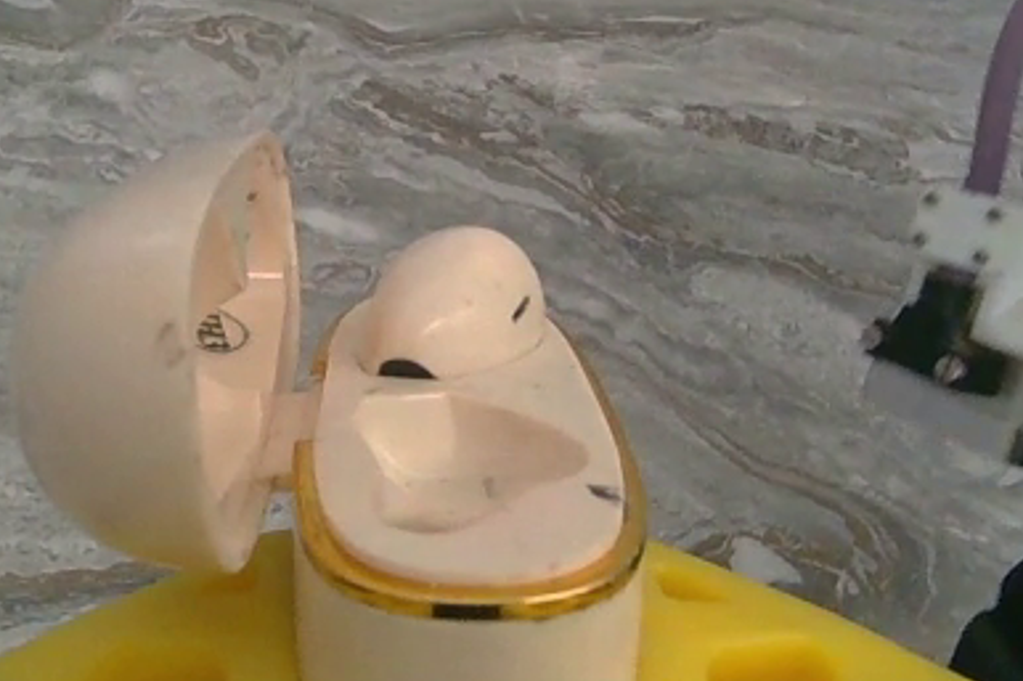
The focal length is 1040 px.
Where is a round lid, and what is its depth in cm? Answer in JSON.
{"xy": [155, 345], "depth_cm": 5.9}
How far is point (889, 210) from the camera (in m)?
0.47
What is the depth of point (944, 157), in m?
0.52
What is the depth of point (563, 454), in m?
0.07
